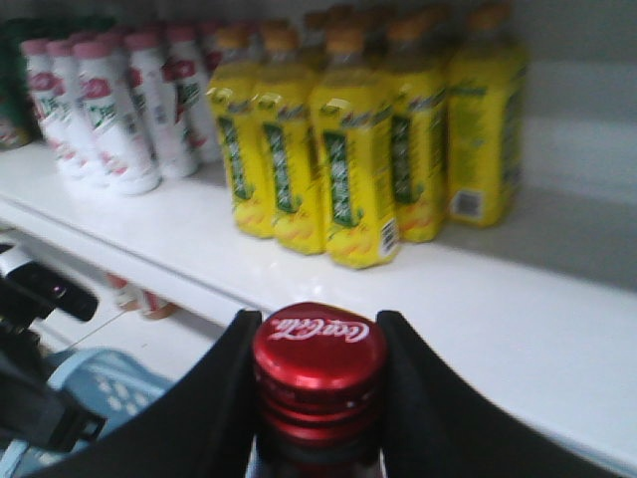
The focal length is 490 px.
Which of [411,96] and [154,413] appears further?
[411,96]

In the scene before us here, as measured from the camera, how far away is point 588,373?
0.35 metres

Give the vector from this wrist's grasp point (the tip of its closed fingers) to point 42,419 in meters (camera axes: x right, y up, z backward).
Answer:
(-0.146, -0.074, -0.141)

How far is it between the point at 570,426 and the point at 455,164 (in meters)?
0.27

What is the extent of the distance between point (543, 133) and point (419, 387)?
21.42 inches

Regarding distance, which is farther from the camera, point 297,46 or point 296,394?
point 297,46

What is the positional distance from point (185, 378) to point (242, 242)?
0.47 m

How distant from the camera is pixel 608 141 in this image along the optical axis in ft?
1.74

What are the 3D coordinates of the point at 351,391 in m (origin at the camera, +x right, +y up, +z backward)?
(0.006, -0.030, -0.088)

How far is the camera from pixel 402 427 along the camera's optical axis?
0.09 m

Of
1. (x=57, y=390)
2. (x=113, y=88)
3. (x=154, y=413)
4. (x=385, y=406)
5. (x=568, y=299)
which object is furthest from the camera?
(x=113, y=88)

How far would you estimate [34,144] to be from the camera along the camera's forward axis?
0.92 m

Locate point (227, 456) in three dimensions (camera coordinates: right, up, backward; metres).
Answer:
(-0.013, -0.034, -0.073)

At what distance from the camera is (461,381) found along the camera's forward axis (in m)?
0.09

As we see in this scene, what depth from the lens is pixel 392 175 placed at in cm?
46.3

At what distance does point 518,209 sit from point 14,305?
496 mm

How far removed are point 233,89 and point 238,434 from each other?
0.41 m

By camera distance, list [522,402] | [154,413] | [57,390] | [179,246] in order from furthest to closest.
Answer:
[179,246], [522,402], [57,390], [154,413]

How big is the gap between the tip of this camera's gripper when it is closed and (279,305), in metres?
0.33

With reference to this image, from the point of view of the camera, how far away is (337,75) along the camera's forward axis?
0.42 metres

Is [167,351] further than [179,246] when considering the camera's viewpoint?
Yes

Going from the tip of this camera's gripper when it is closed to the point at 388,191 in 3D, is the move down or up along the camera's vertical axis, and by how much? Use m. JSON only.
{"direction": "up", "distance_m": 0.058}

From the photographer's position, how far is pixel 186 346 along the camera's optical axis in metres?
0.84

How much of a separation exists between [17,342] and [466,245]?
15.73 inches

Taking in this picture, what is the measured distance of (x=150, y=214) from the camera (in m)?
0.63

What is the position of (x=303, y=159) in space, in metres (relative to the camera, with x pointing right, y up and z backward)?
(-0.015, 0.058, -0.454)

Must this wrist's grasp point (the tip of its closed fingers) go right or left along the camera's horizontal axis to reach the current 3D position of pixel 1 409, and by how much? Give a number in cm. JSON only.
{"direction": "left", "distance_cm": 17.1}
